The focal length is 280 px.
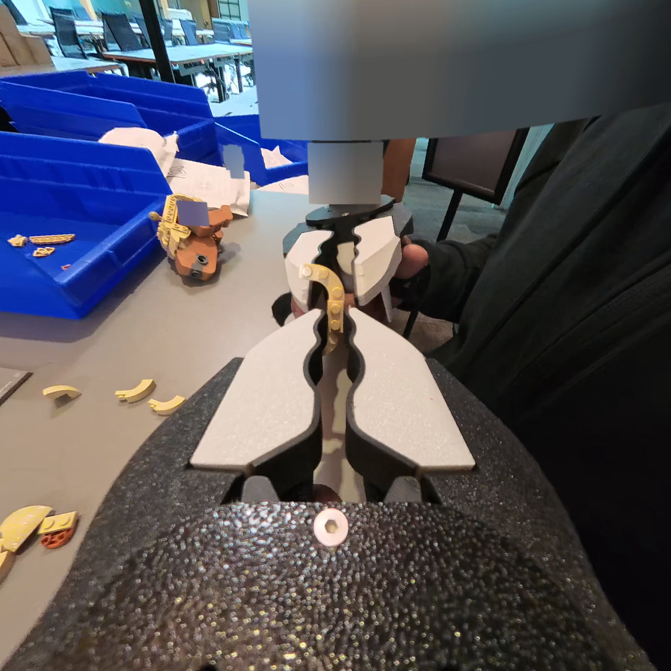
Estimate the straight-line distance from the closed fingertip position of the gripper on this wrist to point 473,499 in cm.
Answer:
10.1

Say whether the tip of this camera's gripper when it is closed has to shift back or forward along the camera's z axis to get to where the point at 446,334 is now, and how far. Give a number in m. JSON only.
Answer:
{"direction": "forward", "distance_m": 1.337}

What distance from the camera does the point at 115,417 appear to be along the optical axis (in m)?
0.216

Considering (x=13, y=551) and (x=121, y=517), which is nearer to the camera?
(x=121, y=517)

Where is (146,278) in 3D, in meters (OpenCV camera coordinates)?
(-0.223, -0.068, 0.333)

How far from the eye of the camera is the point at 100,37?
4146mm

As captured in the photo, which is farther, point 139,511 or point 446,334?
point 446,334

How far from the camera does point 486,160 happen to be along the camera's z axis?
670 mm

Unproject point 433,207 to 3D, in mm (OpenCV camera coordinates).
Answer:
(898, -1177, 2587)

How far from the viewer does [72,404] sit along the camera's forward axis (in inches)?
8.70

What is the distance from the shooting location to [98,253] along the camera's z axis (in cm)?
27.3

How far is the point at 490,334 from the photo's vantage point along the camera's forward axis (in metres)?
0.228

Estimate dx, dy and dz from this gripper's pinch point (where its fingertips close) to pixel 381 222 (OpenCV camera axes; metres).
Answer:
(0.032, -0.066, 0.050)

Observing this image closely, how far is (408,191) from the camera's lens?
2803 mm

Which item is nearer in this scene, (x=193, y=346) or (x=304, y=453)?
(x=304, y=453)

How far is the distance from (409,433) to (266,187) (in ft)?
2.264

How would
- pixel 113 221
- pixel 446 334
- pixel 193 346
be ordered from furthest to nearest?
pixel 446 334 > pixel 113 221 > pixel 193 346

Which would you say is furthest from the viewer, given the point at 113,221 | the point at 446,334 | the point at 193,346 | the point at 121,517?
the point at 446,334

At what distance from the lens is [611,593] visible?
127 mm

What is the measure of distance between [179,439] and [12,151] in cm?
52.6

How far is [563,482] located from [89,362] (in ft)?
1.167

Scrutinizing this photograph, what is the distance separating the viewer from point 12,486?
18.1 cm

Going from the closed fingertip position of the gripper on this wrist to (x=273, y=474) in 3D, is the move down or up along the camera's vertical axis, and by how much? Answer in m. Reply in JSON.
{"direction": "down", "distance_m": 0.044}

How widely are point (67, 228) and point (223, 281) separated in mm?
254

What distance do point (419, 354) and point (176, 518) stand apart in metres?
0.079

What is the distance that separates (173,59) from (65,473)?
14.245ft

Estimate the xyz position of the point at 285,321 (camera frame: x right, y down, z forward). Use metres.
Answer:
(-0.045, -0.013, 0.254)
